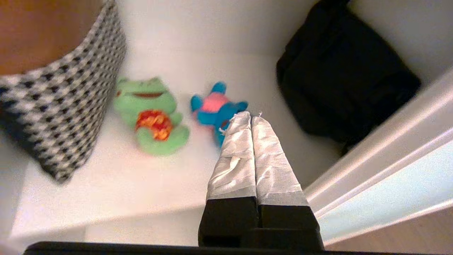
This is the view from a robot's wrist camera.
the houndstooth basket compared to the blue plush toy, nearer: houndstooth basket
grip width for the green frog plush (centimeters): 11.1
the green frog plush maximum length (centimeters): 18.8
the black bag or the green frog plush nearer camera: green frog plush
